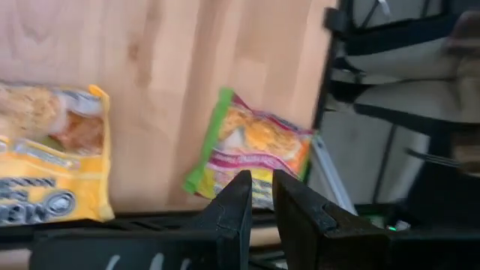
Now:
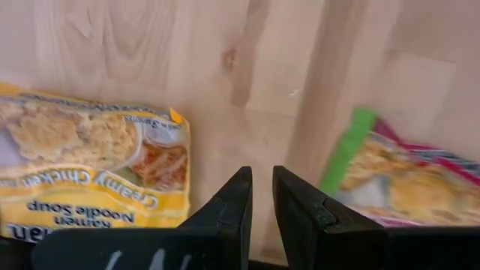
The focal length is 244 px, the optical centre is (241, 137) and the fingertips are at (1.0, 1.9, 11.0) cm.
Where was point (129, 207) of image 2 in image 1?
[52, 172]
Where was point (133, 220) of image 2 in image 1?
[55, 185]
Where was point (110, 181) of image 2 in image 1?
[31, 149]
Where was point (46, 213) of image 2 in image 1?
out of view
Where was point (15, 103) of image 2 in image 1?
out of view
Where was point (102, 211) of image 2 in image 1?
[18, 180]
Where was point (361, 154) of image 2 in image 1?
[227, 115]
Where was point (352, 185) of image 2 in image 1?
[224, 136]
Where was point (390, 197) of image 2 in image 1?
[246, 139]
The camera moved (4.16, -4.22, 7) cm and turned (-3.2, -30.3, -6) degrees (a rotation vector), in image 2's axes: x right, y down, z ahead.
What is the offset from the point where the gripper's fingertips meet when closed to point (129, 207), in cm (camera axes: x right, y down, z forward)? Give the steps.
Match in image 1: (52, 172)
Lens distortion: small
Without the rotation = (52, 172) rotated by (3.2, 30.3, 6) degrees = (208, 142)
Disparity in x = 208 − 129 = 79 px
Pixels from centre = 208 − 241 = -33 px
Depth = (focal length × move right − pixels from centre × move ahead) / disparity = (244 × 4.16 − (-33) × 7) / 79 = (1015.04 − (-231)) / 79 = 1246.04 / 79 = 15.8 cm
Right of the camera ≈ -7.4 cm
Down from the camera ≈ 4.6 cm
Offset = (right, down, depth) − fingertips = (-7.4, 4.6, 15.8) − (1.0, 1.9, 11.0) = (-8.4, 2.7, 4.8) cm
Is that point where the fingertips would close? no
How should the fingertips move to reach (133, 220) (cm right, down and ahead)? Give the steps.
Match in image 1: (55, 185)
Lens distortion: small
Without the rotation = (55, 185) rotated by (3.2, 30.3, 6) degrees = (209, 153)
Disparity in x = 209 − 133 = 76 px
Pixels from centre = 209 − 241 = -32 px
Depth = (focal length × move right − pixels from centre × move ahead) / disparity = (244 × 4.16 − (-32) × 7) / 76 = (1015.04 − (-224)) / 76 = 1239.04 / 76 = 16.3 cm
Right of the camera ≈ -7.3 cm
Down from the camera ≈ 5.7 cm
Offset = (right, down, depth) − fingertips = (-7.3, 5.7, 16.3) − (1.0, 1.9, 11.0) = (-8.3, 3.8, 5.3) cm
Is that point where the fingertips would close? no
